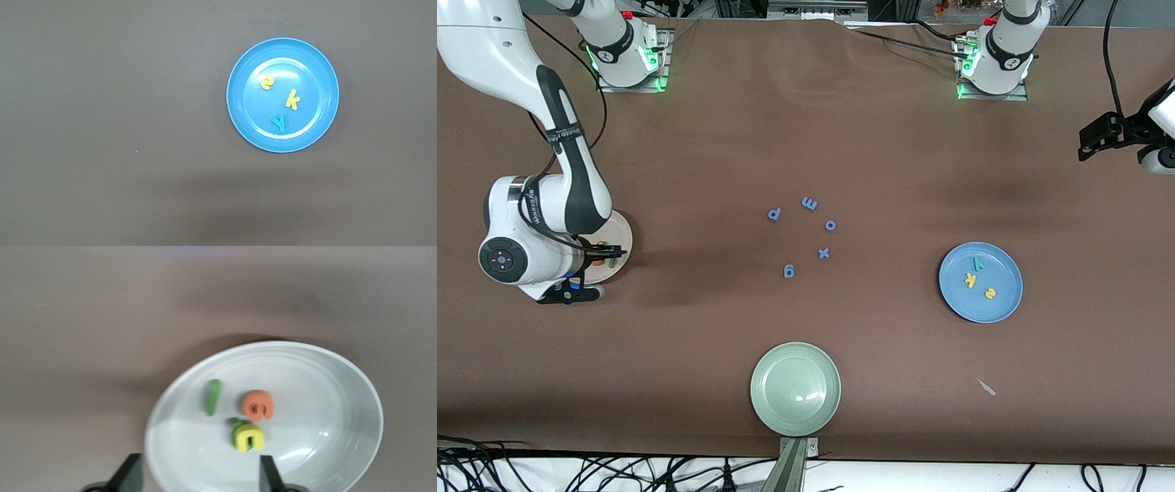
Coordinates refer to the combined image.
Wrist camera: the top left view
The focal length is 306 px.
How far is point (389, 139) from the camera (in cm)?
57.4
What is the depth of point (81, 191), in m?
0.587
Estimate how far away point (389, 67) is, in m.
0.551
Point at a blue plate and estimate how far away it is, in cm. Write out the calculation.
Position in the image: (244, 120)
Opposite edges: (282, 38), (282, 152)
Apparent size = 152 - 38 = 114 px
Actual size: about 19.8 cm
Depth = focal length * actual size / apparent size = 306 * 19.8 / 114 = 53.1 cm
